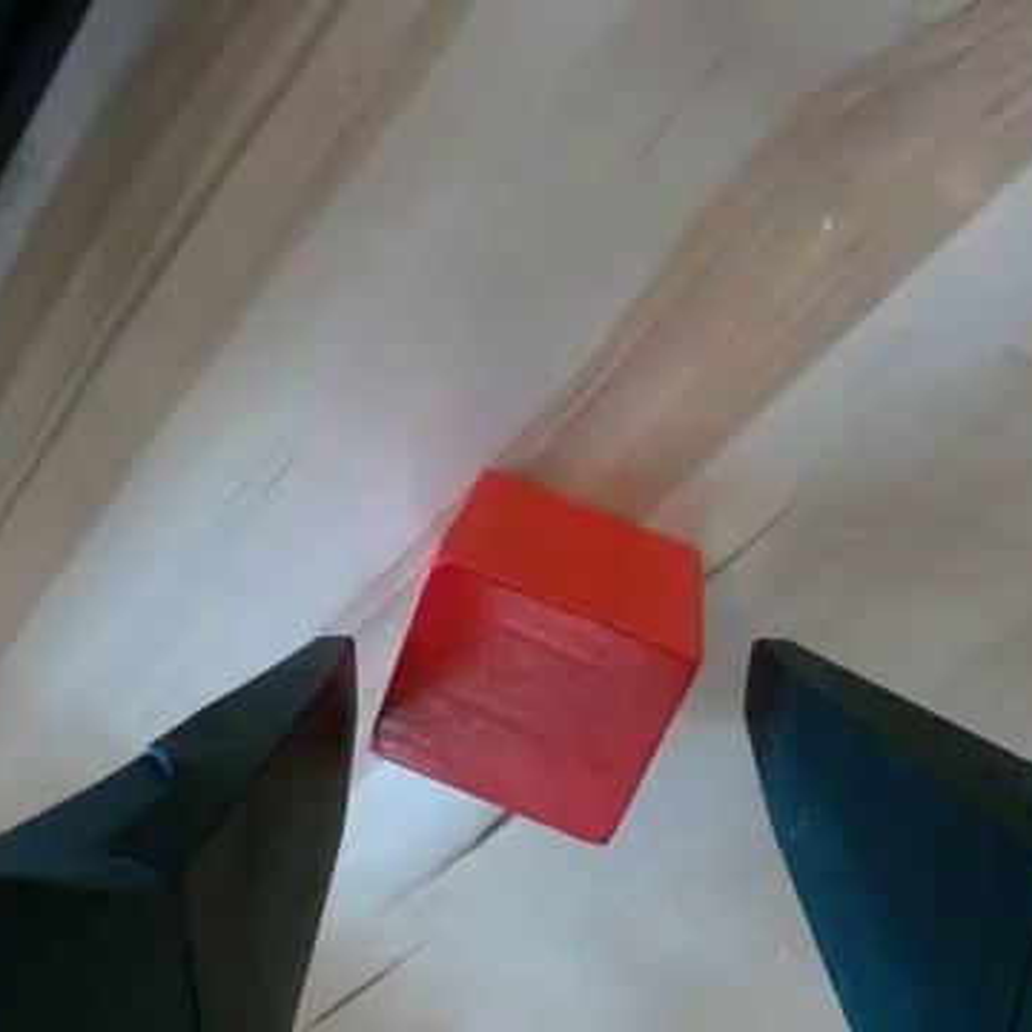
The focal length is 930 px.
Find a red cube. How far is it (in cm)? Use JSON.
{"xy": [548, 657], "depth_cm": 10.0}
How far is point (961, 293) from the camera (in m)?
0.103
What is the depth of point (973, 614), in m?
0.117
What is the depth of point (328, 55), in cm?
10.9
